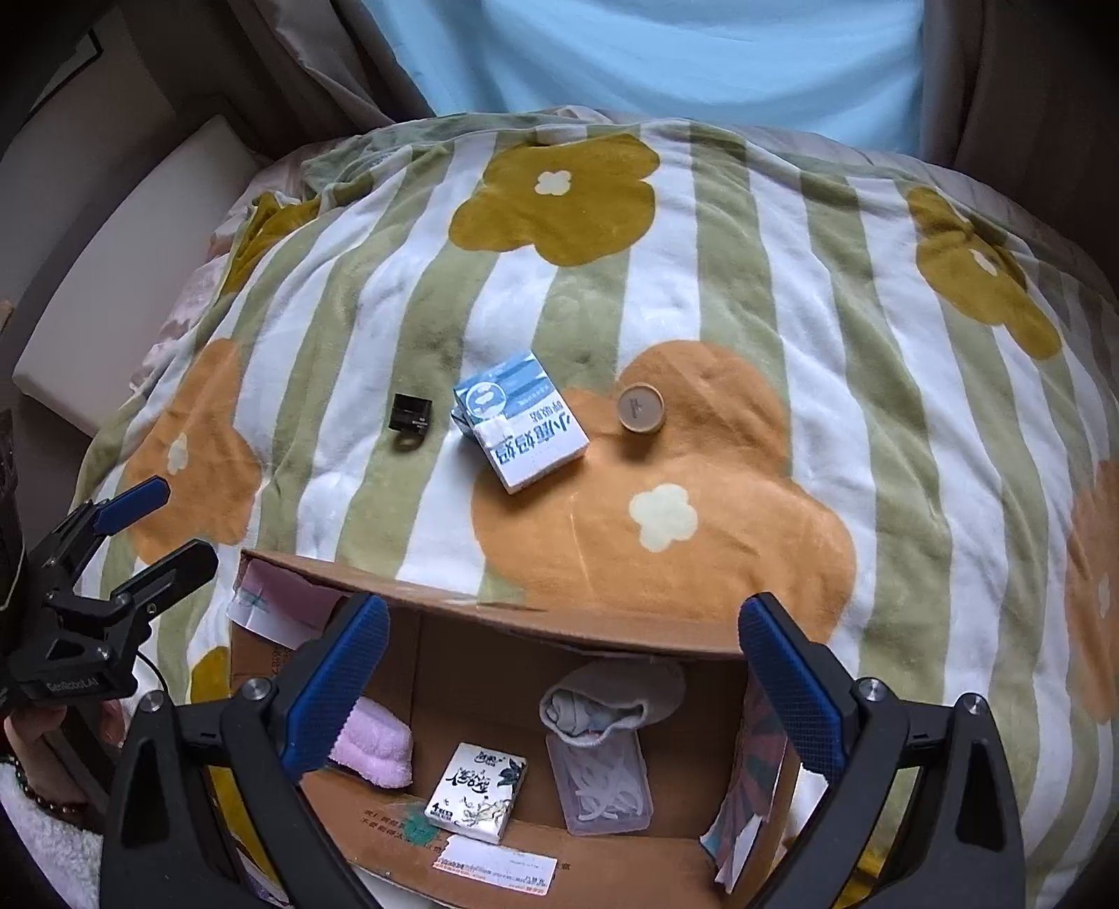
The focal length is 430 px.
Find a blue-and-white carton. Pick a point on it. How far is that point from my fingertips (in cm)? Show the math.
Where the fingertips would meet: at (565, 596), depth ≈ 12.9 cm
Blue-and-white carton: at (522, 431), depth ≈ 27.7 cm
Ahead = object depth - fingertip depth = 27.7 - 12.9 = 14.8 cm
Right of the fingertips ≈ -2.7 cm
Down from the fingertips ≈ -6.7 cm
Distance = √(ahead² + right² + down²) = √(14.8² + (-2.7)² + (-6.7)²) = 16.5 cm
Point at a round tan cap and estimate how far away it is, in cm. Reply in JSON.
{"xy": [640, 411], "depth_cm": 27.8}
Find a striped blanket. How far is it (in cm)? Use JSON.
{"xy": [770, 280], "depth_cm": 31.0}
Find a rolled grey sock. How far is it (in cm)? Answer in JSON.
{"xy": [609, 696], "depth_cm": 20.3}
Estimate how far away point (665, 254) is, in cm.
33.9
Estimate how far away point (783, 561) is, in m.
0.235
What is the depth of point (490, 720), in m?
0.235
